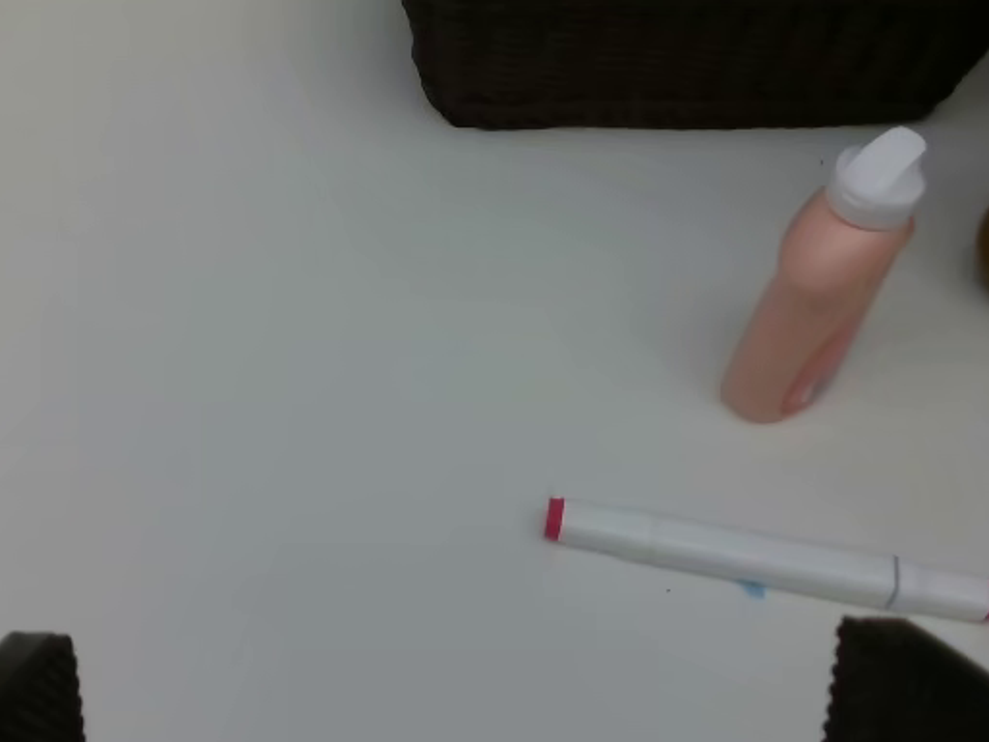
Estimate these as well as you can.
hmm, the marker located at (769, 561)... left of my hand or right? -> right
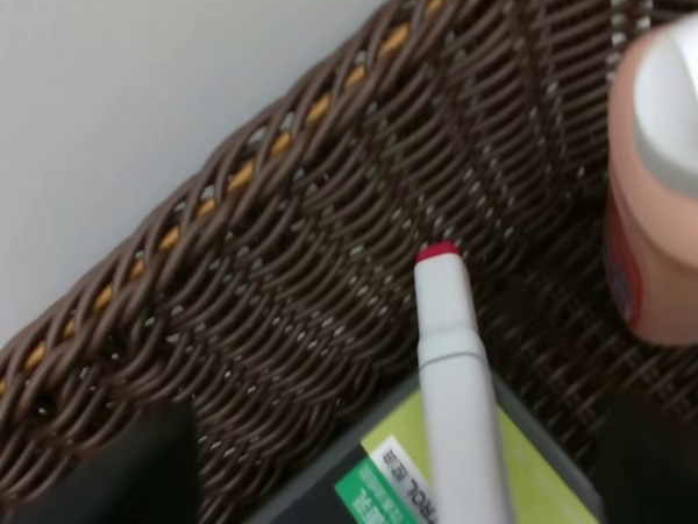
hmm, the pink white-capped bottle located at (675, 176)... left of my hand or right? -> right
